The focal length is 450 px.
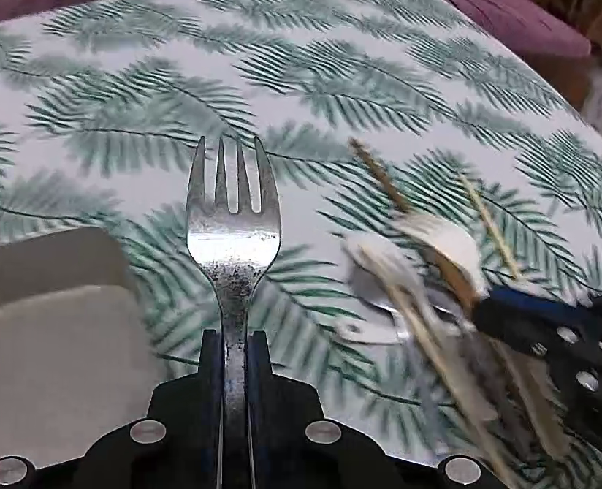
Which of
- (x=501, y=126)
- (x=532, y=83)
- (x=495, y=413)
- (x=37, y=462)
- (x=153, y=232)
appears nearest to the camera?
(x=37, y=462)

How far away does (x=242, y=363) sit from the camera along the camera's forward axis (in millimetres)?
112

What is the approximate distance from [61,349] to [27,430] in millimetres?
52

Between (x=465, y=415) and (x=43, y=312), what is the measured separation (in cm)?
25.8

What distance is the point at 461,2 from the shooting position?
0.897m

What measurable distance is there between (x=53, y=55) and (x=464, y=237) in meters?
0.461

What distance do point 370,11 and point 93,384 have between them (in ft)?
1.914

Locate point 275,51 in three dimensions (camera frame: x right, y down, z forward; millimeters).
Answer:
(-23, -210, 458)

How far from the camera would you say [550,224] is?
0.352 metres

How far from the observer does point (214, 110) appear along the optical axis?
0.378 meters

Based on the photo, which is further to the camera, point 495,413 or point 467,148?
point 467,148

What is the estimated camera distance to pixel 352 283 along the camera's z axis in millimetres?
286

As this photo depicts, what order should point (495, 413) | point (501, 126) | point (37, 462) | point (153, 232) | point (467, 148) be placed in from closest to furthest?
1. point (37, 462)
2. point (495, 413)
3. point (153, 232)
4. point (467, 148)
5. point (501, 126)

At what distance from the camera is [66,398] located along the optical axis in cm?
20.8

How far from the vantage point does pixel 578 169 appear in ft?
1.363

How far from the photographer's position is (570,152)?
43.3 cm

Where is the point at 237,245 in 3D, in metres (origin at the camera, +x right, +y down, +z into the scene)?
(-0.019, 0.000, 0.136)

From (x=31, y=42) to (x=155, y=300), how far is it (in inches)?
16.10

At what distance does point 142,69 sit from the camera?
408mm

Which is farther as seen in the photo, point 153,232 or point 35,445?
point 153,232

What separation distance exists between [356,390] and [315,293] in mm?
66

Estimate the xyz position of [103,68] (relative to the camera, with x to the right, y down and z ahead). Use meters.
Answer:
(-0.199, -0.183, 0.405)

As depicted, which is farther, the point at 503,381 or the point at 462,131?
the point at 462,131
